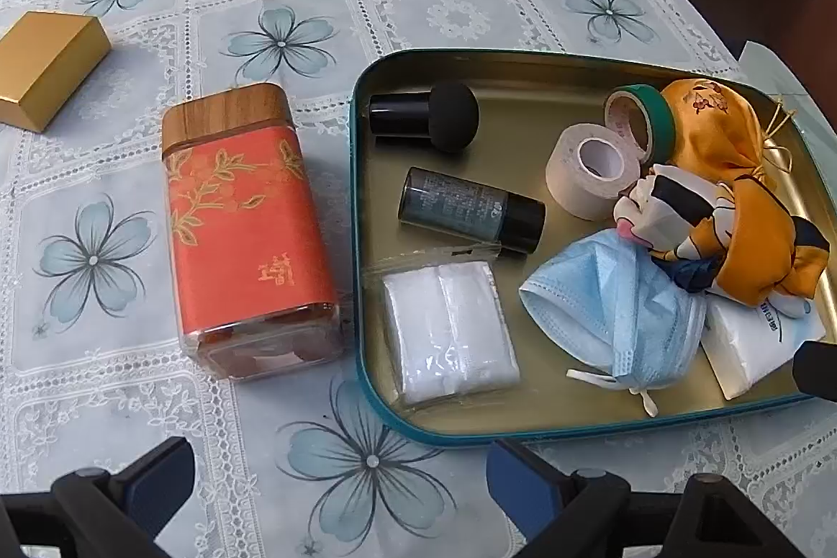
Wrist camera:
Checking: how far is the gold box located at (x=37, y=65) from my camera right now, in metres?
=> The estimated depth of the gold box located at (x=37, y=65) from the camera is 0.298m.
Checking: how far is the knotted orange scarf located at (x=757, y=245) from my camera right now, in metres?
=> The estimated depth of the knotted orange scarf located at (x=757, y=245) from the camera is 0.190m.
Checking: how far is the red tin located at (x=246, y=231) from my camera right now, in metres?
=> The estimated depth of the red tin located at (x=246, y=231) from the camera is 0.208m.
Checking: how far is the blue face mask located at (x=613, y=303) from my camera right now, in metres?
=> The estimated depth of the blue face mask located at (x=613, y=303) from the camera is 0.224m.
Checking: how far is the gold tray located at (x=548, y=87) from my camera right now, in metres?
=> The estimated depth of the gold tray located at (x=548, y=87) from the camera is 0.295m.
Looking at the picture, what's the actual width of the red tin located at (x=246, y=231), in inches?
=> Width-wise, the red tin located at (x=246, y=231) comes in at 2.4in.
